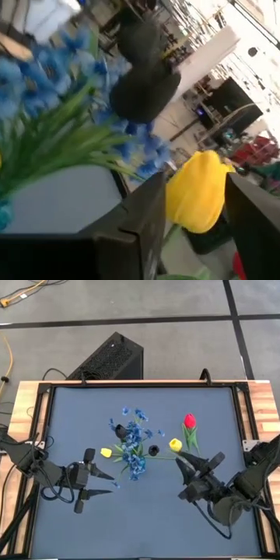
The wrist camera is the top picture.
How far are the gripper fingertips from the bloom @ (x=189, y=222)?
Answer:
approx 2.6 cm
